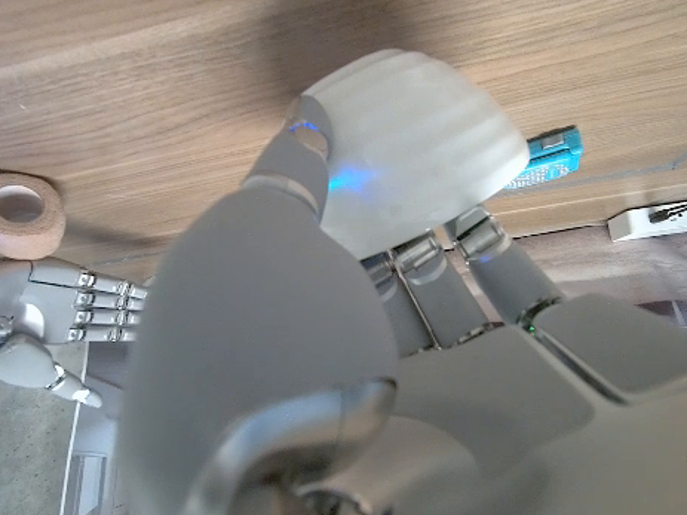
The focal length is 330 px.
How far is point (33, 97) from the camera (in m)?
0.213
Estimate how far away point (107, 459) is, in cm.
75.8
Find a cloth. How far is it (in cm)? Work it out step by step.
Pixel: (555, 149)
Edges: (535, 138), (548, 179)
Apparent span = √((548 - 535)² + (179 - 138)²) = 43 px
True span ≈ 4.1 cm
Depth = focal length × true span / apparent span = 330 × 4.1 / 43 = 31.5 cm
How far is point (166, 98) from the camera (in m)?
0.226
